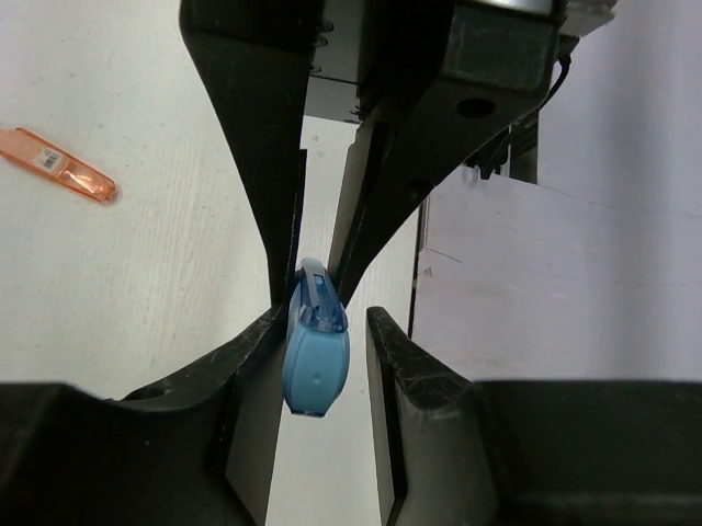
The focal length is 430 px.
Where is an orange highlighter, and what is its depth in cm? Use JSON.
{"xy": [25, 148], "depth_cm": 32.4}
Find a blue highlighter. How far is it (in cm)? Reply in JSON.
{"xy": [318, 353], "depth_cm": 9.7}
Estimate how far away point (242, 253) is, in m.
0.365
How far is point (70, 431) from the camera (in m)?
0.041
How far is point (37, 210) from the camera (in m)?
0.331
